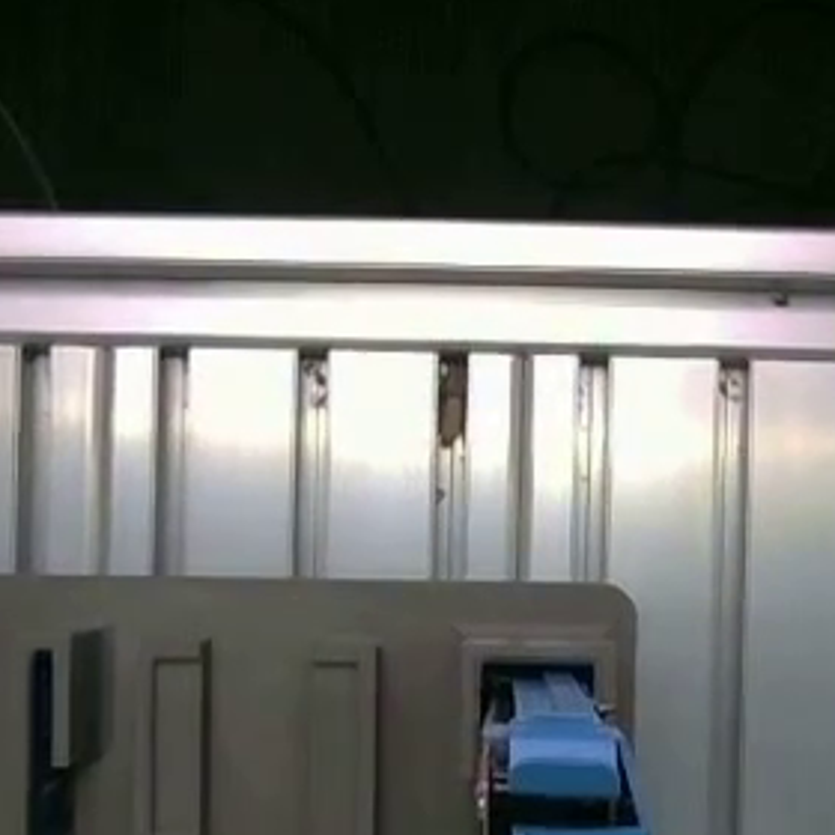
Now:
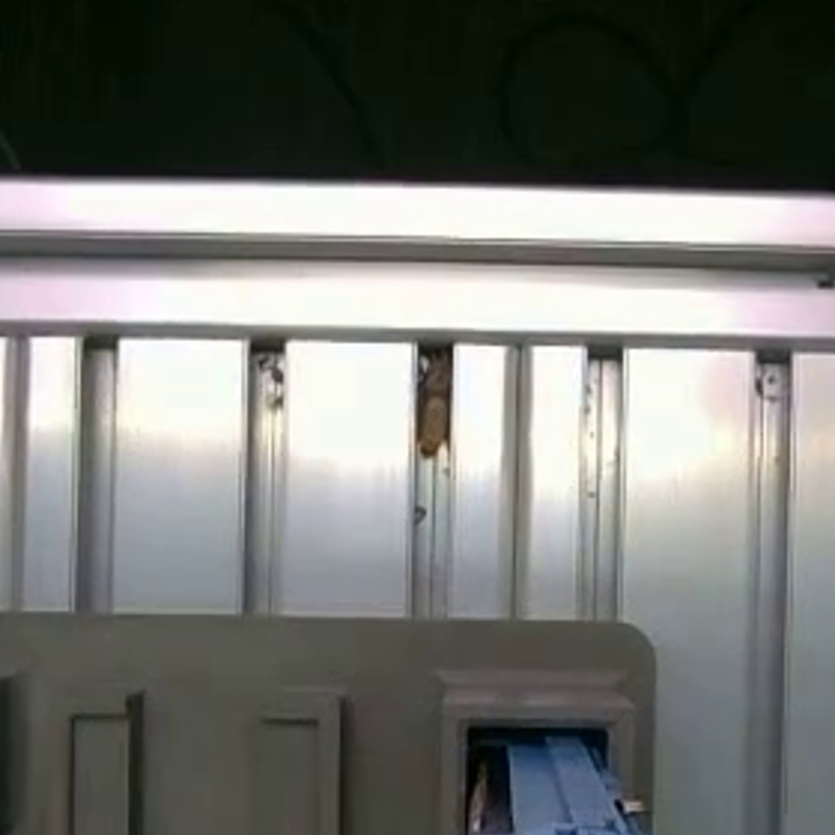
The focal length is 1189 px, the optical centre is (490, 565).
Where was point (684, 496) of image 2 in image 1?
[660, 480]
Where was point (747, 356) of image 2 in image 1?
[712, 363]
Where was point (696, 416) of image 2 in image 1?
[670, 413]
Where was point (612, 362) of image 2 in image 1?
[601, 368]
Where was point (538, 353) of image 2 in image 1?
[538, 361]
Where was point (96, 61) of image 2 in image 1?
[119, 75]
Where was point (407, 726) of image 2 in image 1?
[430, 669]
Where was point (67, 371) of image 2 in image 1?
[146, 375]
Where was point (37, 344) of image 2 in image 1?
[121, 352]
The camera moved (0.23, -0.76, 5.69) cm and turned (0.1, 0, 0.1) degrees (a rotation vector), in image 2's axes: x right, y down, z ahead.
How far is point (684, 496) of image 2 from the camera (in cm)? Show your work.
In image 1: (660, 480)
Lens distortion: small
Corrected for the turn = (660, 480) rotated by (-0.1, 0, -0.1) degrees = (660, 482)
Disparity in x = 660 - 684 = -24 px
Pixels from centre = 660 - 490 = 170 px
Depth = (focal length · move right - pixels from centre · move ahead) / disparity = (1189 · 0.23 - 170 · 5.69) / (-24) = (273.47 - 967.3) / (-24) = -693.83 / (-24) = 28.9 cm
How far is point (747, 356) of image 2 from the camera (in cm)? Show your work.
In image 1: (712, 363)
Lens distortion: small
Corrected for the turn = (712, 363) rotated by (-0.1, 0, -0.1) degrees = (712, 365)
Disparity in x = 712 - 747 = -35 px
Pixels from centre = 712 - 490 = 222 px
Depth = (focal length · move right - pixels from centre · move ahead) / disparity = (1189 · 0.23 - 222 · 5.69) / (-35) = (273.47 - 1263.18) / (-35) = -989.71 / (-35) = 28.3 cm
